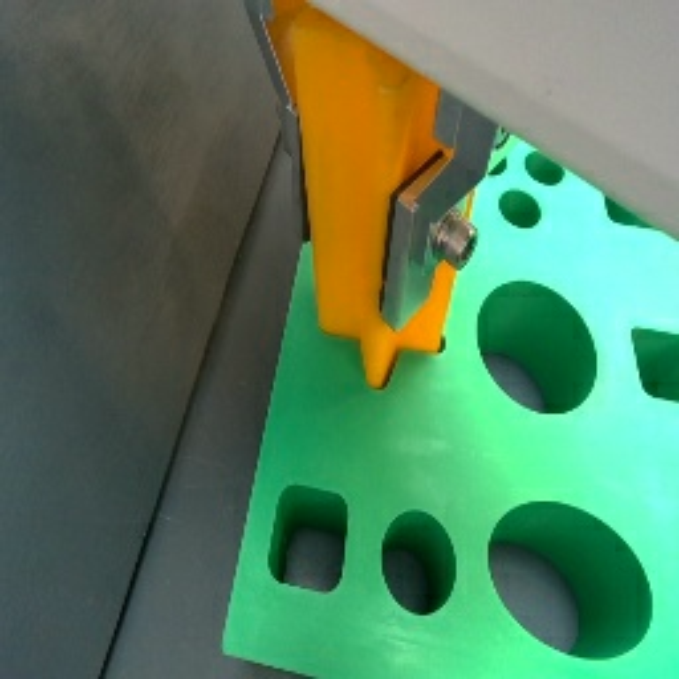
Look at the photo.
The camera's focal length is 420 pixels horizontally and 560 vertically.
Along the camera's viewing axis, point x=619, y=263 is 194 millimeters out.
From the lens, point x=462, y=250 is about 115 millimeters away.
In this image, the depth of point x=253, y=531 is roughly 148 millimeters.
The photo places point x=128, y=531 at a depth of 187 millimeters.
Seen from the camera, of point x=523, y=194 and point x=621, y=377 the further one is point x=523, y=194.
